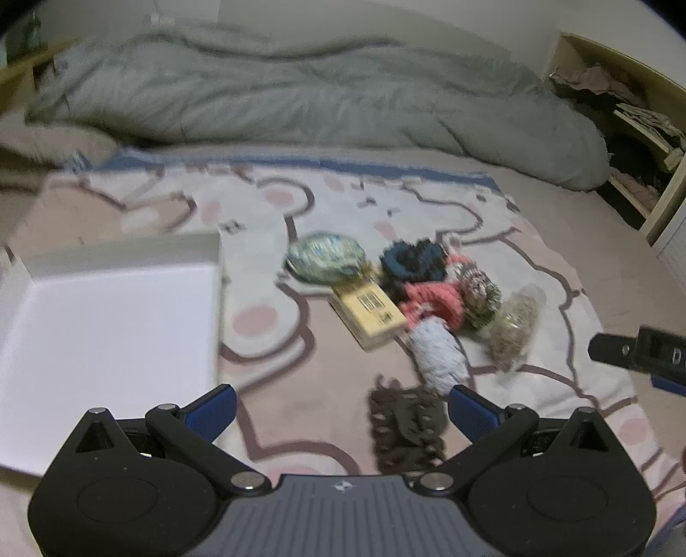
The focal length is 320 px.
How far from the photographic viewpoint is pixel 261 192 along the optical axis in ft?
1.50

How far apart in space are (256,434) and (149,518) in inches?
8.61

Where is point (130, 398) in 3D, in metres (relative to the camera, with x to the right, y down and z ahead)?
(-0.196, 0.079, 0.242)

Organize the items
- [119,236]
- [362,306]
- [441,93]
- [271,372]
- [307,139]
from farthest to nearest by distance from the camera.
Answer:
[441,93] > [307,139] > [119,236] > [362,306] > [271,372]

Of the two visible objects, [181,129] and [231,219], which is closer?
[231,219]

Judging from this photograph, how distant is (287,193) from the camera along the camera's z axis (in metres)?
0.47

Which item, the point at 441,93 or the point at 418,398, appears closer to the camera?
the point at 418,398

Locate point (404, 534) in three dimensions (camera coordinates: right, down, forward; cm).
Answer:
(1.1, 3.8, 4.5)

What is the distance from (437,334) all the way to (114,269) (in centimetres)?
38.5

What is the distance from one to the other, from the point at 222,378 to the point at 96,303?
19.1 cm

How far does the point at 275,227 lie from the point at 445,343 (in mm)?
268

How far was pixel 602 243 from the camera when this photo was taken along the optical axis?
625 mm

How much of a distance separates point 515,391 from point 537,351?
7.9cm

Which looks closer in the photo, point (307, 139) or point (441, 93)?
point (307, 139)

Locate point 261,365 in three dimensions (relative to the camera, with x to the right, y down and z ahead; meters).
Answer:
(-0.076, 0.049, 0.290)

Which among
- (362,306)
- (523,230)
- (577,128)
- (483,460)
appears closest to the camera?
(483,460)

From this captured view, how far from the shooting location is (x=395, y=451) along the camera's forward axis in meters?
0.24

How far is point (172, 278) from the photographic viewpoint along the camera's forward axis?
0.34 m

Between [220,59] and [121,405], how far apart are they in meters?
0.84

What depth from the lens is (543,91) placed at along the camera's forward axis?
2.764 feet

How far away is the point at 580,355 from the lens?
0.36 m

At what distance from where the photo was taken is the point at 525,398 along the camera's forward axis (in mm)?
311

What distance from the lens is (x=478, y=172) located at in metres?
0.67
